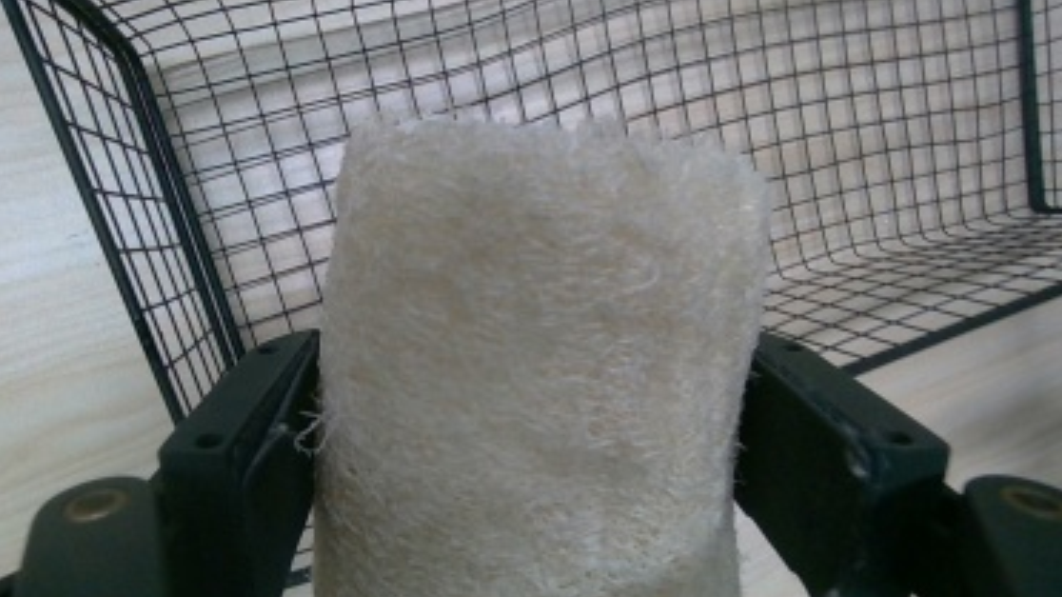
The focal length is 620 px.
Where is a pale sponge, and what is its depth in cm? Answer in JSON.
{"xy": [549, 272], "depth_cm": 7.0}
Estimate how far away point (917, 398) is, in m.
0.290
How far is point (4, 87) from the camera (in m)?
0.185
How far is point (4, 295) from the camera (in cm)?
19.3
